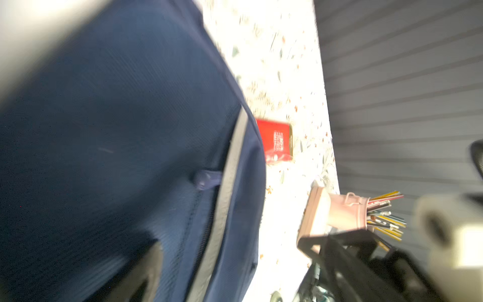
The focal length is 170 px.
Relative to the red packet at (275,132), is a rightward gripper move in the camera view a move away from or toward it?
toward
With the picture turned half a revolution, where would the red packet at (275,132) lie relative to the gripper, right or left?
left
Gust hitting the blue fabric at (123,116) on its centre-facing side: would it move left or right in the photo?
left
